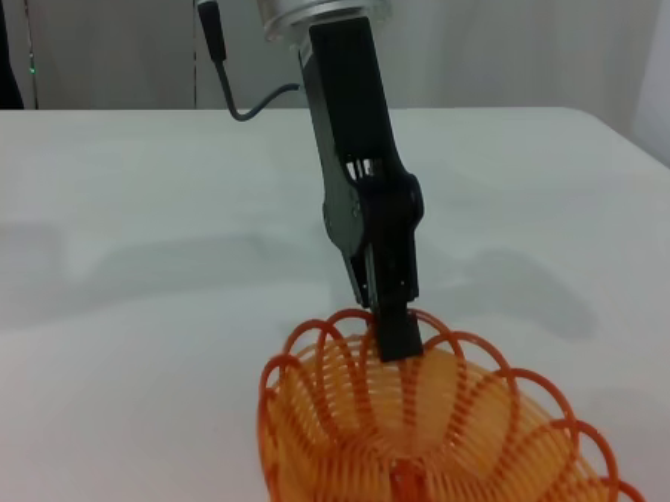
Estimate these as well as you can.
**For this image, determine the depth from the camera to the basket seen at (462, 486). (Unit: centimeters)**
35.2 cm

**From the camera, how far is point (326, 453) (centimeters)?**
35.8 cm

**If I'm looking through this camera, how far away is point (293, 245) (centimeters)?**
57.1 cm

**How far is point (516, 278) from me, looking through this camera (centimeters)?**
56.3 cm

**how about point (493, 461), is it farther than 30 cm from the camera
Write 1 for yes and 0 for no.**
1

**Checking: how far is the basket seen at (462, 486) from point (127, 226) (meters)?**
0.303 m

